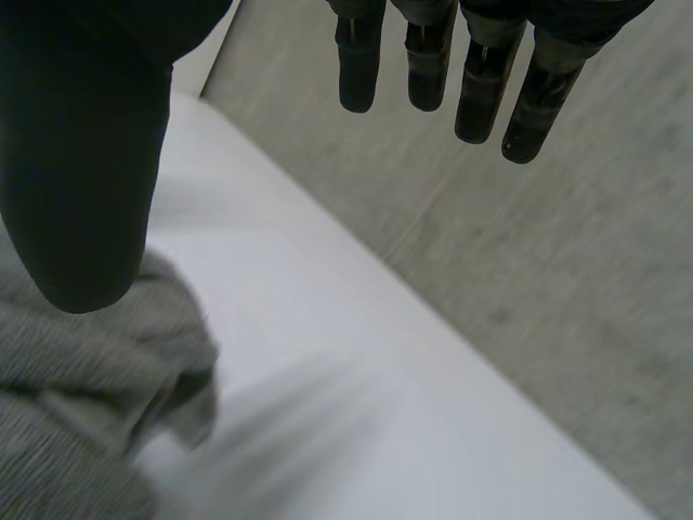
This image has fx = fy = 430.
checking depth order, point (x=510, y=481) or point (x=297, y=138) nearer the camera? point (x=510, y=481)
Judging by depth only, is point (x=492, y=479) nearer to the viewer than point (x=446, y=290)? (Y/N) Y
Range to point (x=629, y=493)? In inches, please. 23.4
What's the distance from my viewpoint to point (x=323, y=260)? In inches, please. 25.3
